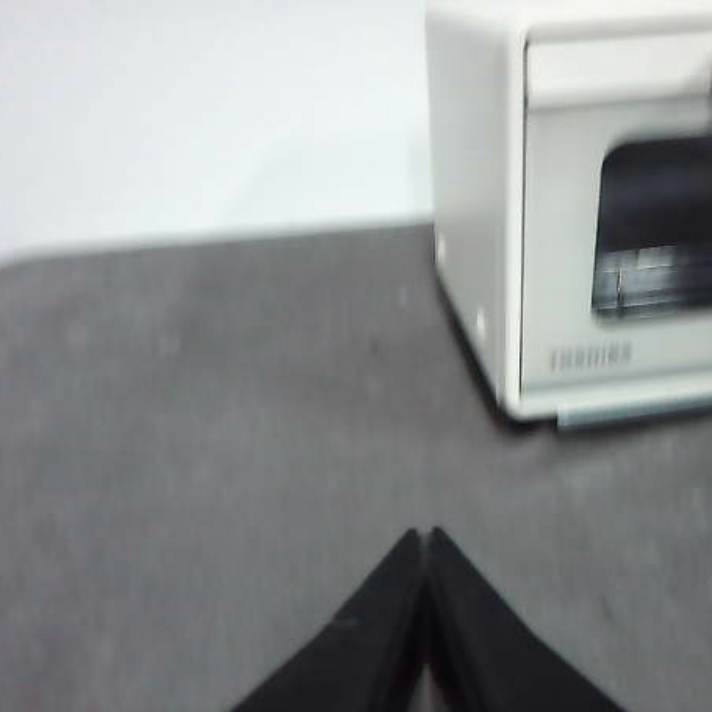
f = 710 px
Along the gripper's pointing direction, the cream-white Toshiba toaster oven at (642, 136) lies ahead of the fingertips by 0.200 meters.
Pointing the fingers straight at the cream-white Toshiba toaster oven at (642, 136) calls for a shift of 0.086 meters to the right and 0.061 meters up.
